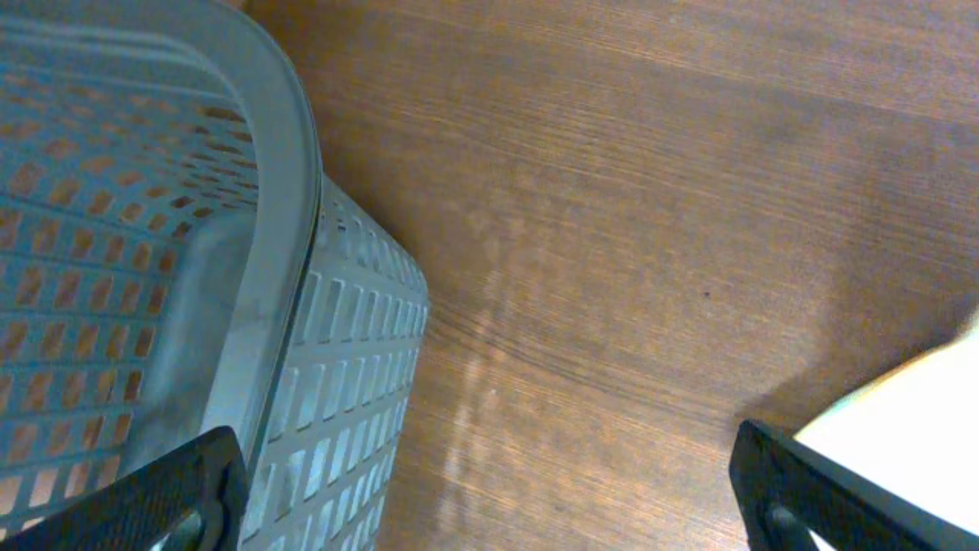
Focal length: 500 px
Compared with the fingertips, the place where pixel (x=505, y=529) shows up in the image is lower.
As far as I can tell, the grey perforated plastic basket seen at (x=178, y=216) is 0.415 m from the camera.
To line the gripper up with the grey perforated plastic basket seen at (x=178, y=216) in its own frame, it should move 0.265 m to the left and 0.065 m down.
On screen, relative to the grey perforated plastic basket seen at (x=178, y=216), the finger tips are lower.
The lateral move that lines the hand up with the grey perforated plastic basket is 0.265 m to the left.
